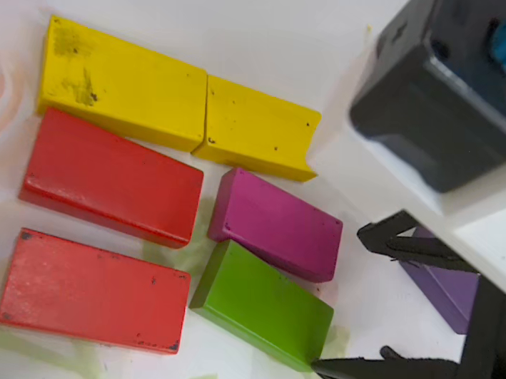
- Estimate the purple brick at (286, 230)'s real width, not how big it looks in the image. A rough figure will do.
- Approx. 3 centimetres
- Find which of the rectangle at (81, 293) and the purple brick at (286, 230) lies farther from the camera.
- The purple brick
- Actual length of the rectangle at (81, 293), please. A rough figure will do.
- Approx. 6 centimetres
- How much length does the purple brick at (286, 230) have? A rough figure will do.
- Approx. 6 centimetres
